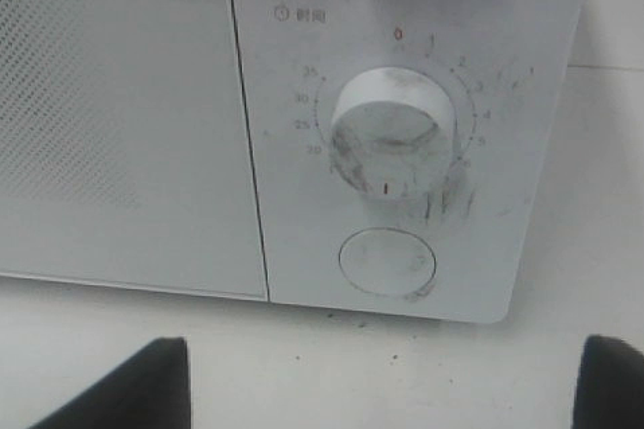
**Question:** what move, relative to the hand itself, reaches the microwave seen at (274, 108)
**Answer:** The end effector reaches the microwave with its fingertips after moving 0.03 meters left, 0.03 meters up and 0.10 meters forward.

